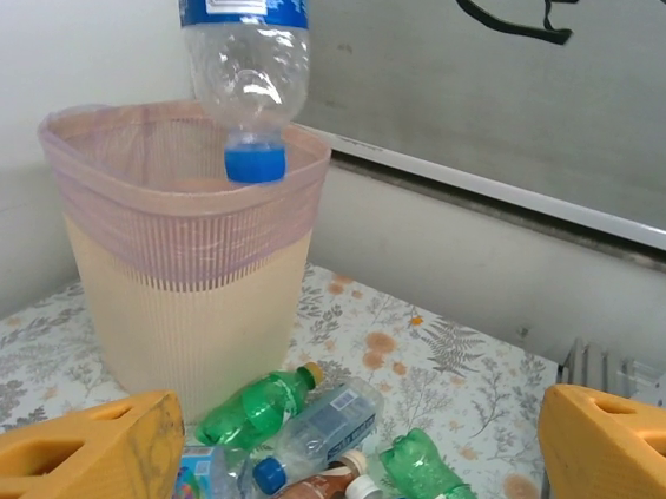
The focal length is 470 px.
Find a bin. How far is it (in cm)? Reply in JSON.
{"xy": [173, 275], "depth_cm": 41.0}
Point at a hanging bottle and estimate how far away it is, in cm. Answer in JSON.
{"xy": [244, 61], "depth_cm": 20.5}
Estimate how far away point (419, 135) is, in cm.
79.7
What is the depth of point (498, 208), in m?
0.802
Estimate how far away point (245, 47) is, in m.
0.203
